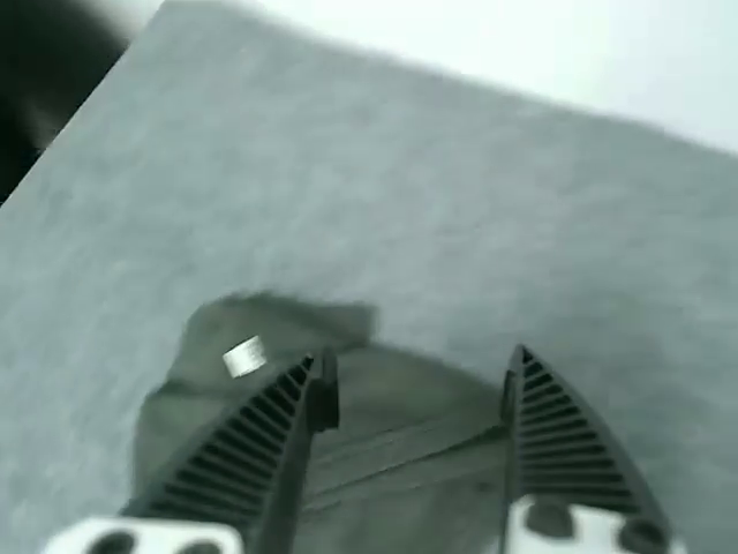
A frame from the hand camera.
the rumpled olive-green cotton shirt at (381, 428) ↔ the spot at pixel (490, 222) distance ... 144 mm.
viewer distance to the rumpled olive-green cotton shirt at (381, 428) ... 276 mm.
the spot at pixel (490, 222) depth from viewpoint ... 327 mm.
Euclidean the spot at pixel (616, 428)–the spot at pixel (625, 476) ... 221 mm.
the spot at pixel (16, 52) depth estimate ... 454 mm.
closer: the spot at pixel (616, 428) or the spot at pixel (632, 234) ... The spot at pixel (616, 428).
